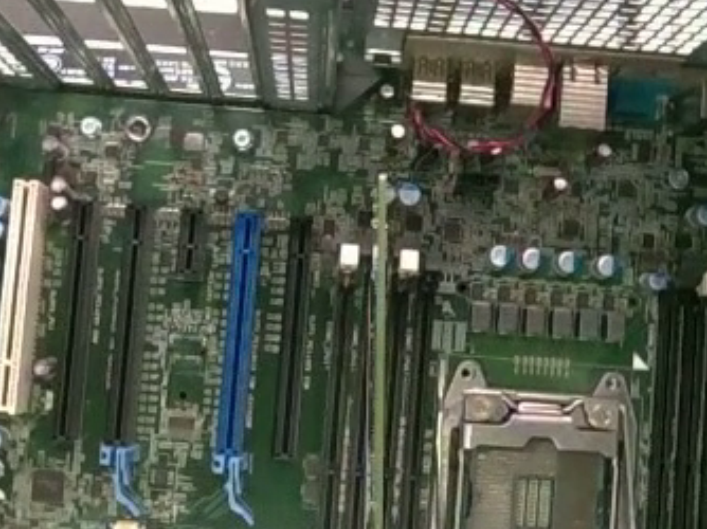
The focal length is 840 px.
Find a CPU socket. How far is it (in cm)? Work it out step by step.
Location: (536, 515)
Endpoints: (437, 499), (633, 491)
Span in pixels = √((633 − 437)² + (499 − 491)²) = 196 px
Physical span ≈ 7.5 cm
Distance from the camera = focal length × physical span / span in pixels = 840 × 7.5 / 196 = 32.1 cm
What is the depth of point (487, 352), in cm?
32.0
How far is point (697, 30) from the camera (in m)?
0.269
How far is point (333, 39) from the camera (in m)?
0.251
